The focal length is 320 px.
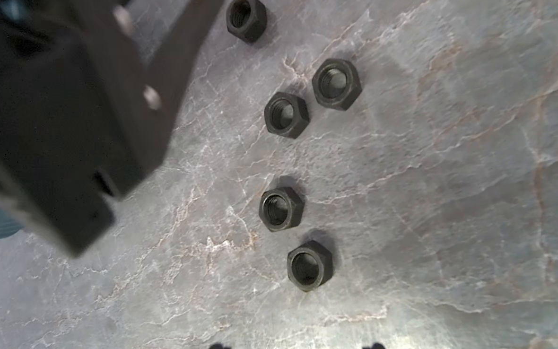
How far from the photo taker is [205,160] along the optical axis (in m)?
0.202

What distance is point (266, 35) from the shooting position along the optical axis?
0.181 metres

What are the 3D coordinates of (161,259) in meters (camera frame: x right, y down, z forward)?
(-0.081, 0.055, 0.220)

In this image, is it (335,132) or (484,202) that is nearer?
(484,202)

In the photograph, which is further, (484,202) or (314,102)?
(314,102)

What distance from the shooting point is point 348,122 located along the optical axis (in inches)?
6.14

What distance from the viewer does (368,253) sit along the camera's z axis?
149 millimetres

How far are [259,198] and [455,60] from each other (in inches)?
4.48

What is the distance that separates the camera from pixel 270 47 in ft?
0.590

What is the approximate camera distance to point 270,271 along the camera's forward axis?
0.578ft

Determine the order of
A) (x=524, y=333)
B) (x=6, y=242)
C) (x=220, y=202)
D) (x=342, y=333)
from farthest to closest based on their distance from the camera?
(x=6, y=242) → (x=220, y=202) → (x=342, y=333) → (x=524, y=333)

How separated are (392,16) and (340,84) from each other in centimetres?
3.6

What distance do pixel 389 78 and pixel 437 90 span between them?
2.2cm

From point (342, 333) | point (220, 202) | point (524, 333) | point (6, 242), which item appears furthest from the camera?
point (6, 242)

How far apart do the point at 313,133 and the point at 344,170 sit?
0.97 inches

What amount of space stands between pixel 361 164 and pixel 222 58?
0.347 ft

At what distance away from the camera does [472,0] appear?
131mm

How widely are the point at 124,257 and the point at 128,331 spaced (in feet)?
0.168

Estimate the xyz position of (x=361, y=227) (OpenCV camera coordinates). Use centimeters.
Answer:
(4.0, 2.4, 15.1)

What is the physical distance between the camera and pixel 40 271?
0.299 meters

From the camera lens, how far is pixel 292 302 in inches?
6.65

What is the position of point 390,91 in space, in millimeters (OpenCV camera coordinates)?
(52, -36, 146)

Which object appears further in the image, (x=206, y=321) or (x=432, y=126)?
(x=206, y=321)
